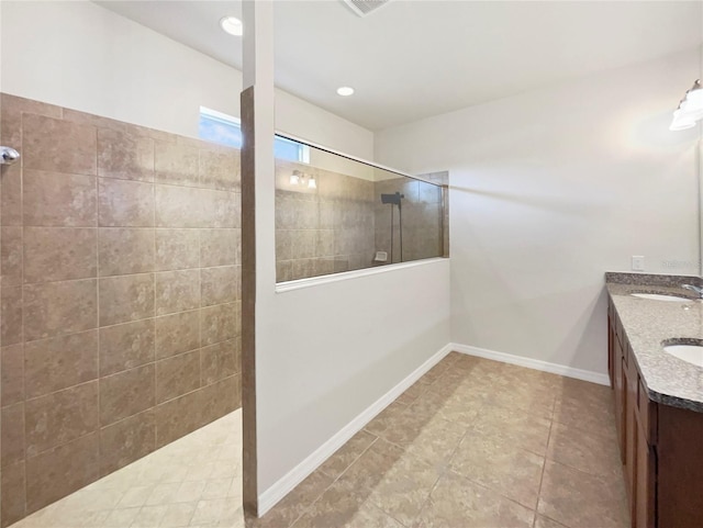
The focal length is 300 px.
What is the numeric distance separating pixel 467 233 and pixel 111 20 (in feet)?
10.9

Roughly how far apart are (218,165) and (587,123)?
3.15 m

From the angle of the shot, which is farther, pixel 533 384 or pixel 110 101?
pixel 533 384

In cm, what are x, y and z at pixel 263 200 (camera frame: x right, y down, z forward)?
(-42, -30, 142)

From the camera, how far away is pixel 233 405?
94.0 inches

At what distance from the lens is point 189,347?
2.12m

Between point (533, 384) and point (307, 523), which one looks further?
point (533, 384)

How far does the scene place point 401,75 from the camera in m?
2.63

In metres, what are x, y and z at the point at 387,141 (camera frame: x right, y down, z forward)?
(0.46, -1.60, 3.94)

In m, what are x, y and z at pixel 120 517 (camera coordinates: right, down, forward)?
(-1.13, 1.24, 1.48)

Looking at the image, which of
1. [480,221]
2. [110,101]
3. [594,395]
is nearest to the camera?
[110,101]

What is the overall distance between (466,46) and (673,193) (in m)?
1.97

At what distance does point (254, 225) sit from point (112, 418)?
1.49m

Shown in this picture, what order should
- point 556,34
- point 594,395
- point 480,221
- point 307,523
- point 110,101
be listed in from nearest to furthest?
point 307,523, point 110,101, point 556,34, point 594,395, point 480,221

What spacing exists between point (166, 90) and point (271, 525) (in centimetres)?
262

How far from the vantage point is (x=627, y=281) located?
2525mm

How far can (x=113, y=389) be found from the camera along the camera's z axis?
5.81 feet

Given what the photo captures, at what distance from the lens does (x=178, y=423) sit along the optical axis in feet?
6.78

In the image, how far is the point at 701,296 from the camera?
6.68ft

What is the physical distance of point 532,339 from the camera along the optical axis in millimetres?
3033

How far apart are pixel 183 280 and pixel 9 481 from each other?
123cm

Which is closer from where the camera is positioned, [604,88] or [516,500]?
[516,500]

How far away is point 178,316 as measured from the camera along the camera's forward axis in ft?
6.75
